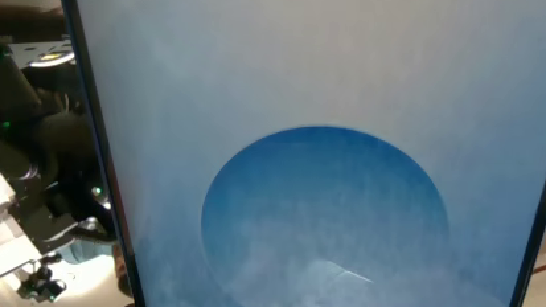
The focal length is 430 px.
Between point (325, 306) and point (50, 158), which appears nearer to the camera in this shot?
point (325, 306)

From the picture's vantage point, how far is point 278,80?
0.215 feet

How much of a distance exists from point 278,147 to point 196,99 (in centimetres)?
1.5

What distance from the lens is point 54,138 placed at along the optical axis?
1.391 ft

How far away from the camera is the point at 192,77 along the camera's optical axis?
0.07m

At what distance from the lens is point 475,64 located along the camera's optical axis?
0.197ft

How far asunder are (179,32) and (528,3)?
4.9 cm

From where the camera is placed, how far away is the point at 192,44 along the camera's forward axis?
0.07 meters

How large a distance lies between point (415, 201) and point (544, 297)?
323.1cm

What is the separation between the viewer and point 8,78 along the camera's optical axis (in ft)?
1.40

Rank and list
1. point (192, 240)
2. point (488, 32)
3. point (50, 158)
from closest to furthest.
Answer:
point (488, 32) < point (192, 240) < point (50, 158)

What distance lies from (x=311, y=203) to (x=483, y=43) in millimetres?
36

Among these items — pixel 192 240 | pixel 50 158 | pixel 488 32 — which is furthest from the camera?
pixel 50 158

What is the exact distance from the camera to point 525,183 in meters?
0.07

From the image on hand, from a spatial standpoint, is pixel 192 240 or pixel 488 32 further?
pixel 192 240

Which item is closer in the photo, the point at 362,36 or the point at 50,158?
the point at 362,36

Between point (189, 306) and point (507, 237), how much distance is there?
2.37 inches

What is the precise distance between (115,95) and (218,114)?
0.64 inches

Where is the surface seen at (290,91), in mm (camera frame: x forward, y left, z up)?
(66, -3, 9)

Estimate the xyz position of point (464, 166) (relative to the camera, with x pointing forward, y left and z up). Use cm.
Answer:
(6.6, -3.1, -0.2)

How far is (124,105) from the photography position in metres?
0.07

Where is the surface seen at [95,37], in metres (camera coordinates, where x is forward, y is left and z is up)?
(0.068, 0.026, 0.017)

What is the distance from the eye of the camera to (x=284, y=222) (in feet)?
0.24
